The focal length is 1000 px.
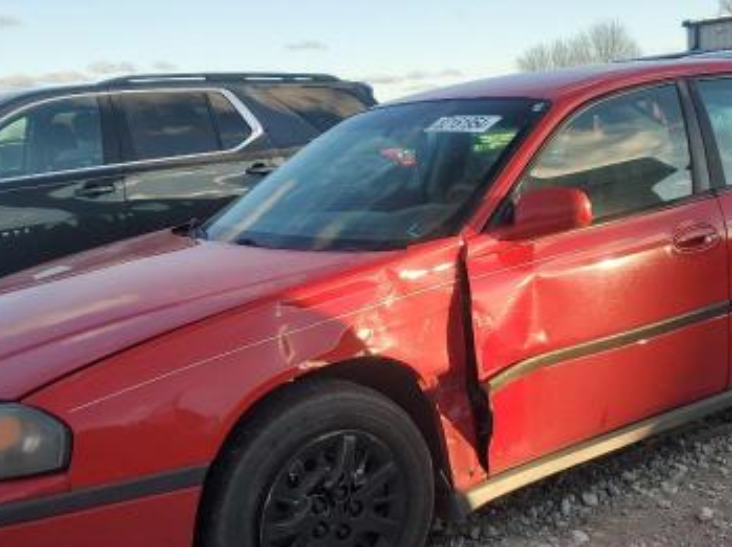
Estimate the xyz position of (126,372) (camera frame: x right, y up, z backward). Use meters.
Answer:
(-0.62, -0.26, -2.62)

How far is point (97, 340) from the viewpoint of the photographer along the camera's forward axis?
2733 millimetres

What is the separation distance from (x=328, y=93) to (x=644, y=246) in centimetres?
442

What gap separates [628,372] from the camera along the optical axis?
3365 mm

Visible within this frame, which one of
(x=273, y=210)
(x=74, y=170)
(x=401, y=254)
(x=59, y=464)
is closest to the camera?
(x=59, y=464)

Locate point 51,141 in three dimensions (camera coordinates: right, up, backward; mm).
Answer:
(-1931, 808, -6375)

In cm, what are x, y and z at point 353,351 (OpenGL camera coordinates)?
(-4, -22, -288)

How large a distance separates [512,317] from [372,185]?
0.81 meters

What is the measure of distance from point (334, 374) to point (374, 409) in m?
0.16

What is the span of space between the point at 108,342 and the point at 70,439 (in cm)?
29

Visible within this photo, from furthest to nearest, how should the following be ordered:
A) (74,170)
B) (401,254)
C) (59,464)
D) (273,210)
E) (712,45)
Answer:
(712,45) → (74,170) → (273,210) → (401,254) → (59,464)

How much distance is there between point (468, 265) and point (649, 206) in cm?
83

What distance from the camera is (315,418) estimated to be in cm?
278

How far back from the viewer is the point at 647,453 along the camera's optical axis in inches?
156

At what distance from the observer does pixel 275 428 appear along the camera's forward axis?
2732mm

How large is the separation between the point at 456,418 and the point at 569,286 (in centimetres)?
59

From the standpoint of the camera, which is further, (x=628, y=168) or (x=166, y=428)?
(x=628, y=168)

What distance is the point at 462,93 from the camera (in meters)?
3.95

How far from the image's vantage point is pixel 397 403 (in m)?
3.09

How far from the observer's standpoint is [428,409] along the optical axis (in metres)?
3.03

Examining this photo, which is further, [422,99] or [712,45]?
[712,45]

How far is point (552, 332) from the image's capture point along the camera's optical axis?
3.18 metres

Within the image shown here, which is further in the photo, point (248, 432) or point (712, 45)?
point (712, 45)
